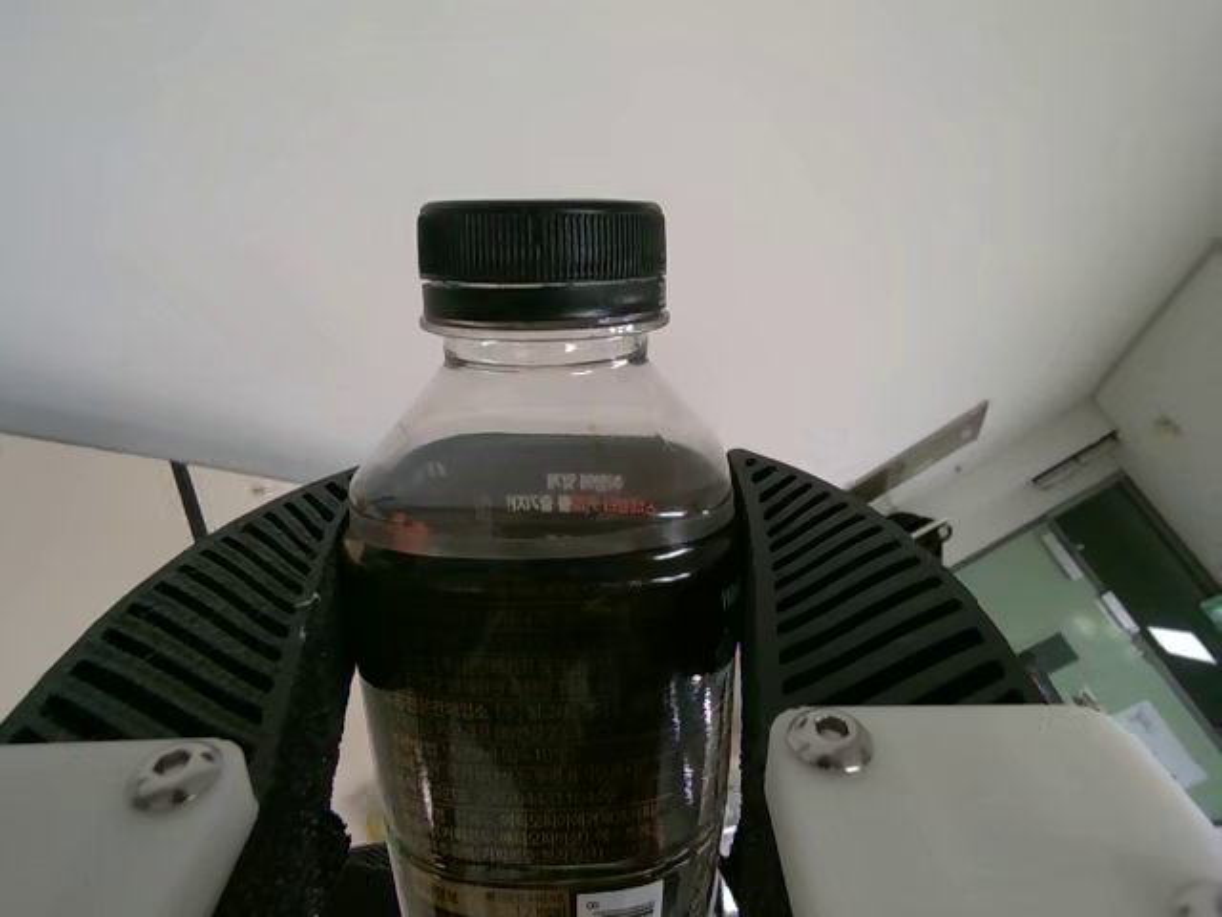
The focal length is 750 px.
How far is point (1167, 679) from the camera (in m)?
3.963
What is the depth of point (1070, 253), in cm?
109.6
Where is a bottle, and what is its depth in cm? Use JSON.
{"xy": [541, 564], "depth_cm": 9.2}
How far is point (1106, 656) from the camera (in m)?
4.087
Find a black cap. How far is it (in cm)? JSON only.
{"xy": [503, 262], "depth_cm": 9.9}
